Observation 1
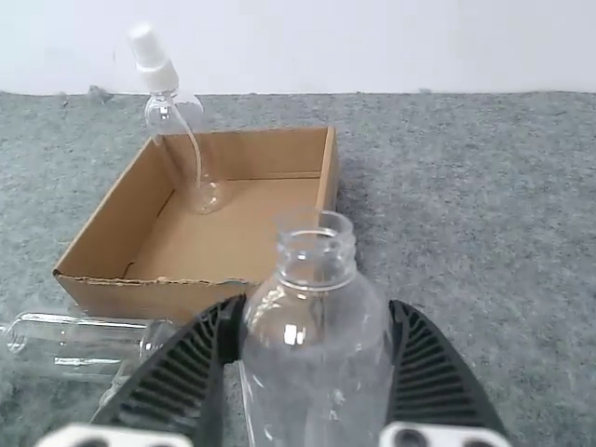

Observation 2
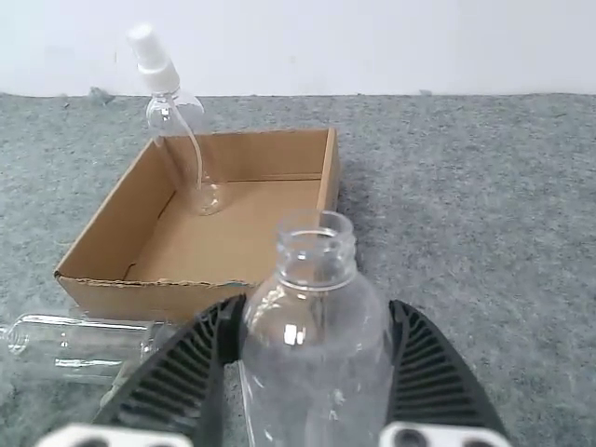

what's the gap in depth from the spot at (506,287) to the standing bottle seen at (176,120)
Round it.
That's about 4 cm.
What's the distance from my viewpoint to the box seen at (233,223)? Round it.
It's roughly 33 cm from the lens.
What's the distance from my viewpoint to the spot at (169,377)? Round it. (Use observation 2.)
Approximately 9 cm.
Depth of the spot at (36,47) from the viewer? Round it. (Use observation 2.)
Maybe 53 cm.
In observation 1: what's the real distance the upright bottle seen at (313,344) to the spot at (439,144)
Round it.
They're about 30 cm apart.
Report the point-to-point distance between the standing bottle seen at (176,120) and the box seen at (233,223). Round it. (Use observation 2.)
Approximately 9 cm.
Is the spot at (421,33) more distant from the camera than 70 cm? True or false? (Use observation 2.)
False
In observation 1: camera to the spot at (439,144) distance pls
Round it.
It's roughly 37 cm from the lens.
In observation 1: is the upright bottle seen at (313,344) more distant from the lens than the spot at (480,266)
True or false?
False
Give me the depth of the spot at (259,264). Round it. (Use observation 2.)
Around 30 cm.
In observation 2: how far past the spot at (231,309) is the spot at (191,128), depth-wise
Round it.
Just about 19 cm.
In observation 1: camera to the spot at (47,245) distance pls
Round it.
About 34 cm.
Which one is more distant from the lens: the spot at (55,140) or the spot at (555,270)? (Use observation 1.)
The farther one is the spot at (55,140).
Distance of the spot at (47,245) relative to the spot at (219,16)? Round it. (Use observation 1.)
The distance is about 28 cm.
